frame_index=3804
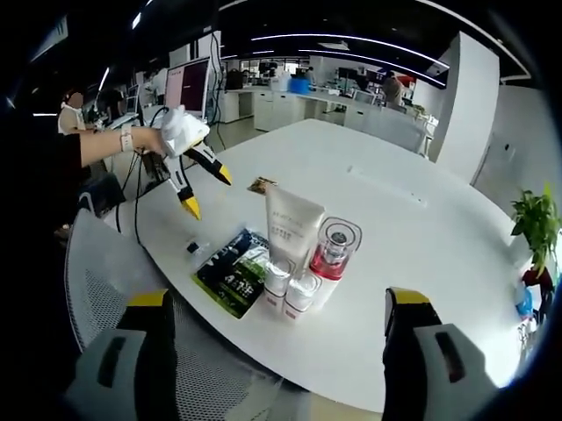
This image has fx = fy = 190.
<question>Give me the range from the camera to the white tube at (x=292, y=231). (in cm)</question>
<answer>about 17.4 cm</answer>
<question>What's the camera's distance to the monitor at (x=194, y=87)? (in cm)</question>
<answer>about 49.2 cm</answer>
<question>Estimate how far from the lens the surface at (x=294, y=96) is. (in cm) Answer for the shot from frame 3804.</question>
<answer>about 228.8 cm</answer>
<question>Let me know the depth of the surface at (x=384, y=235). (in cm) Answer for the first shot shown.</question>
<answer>about 36.7 cm</answer>
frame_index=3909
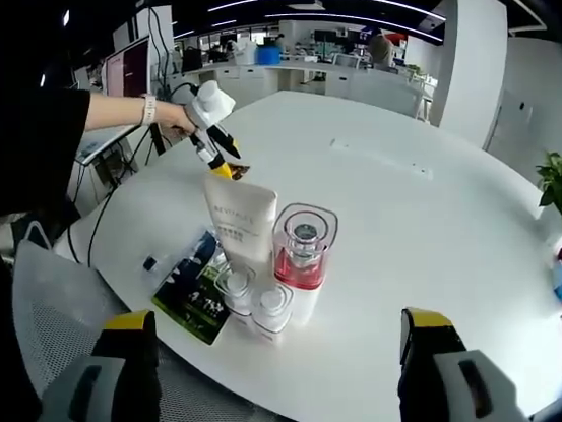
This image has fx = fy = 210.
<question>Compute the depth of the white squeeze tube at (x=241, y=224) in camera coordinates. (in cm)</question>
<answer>about 14.5 cm</answer>
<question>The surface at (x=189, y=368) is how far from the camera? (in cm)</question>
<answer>about 18.9 cm</answer>
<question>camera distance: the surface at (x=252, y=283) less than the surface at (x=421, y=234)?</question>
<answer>yes</answer>
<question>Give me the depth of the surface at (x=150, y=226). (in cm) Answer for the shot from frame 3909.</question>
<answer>about 34.9 cm</answer>
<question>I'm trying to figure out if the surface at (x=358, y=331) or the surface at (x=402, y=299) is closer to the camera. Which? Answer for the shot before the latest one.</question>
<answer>the surface at (x=402, y=299)</answer>
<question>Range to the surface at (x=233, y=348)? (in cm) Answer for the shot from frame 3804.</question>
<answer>about 20.3 cm</answer>
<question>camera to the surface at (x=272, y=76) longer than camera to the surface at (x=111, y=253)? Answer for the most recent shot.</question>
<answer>yes</answer>
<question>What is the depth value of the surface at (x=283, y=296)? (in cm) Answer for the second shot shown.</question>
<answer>about 14.2 cm</answer>
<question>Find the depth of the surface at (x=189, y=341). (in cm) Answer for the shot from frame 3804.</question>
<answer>about 19.9 cm</answer>
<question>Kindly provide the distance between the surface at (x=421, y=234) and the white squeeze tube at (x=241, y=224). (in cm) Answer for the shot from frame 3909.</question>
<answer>about 33.7 cm</answer>
